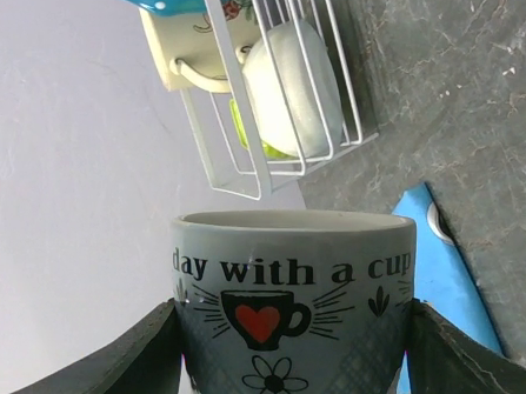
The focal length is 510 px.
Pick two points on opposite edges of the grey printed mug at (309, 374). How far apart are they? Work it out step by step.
Physical span ≈ 5.5 cm
Edges: (188, 374), (398, 374)
Span in pixels = 398 - 188 = 210 px
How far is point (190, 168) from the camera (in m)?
0.740
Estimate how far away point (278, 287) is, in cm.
11.5
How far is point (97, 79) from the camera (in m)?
0.698
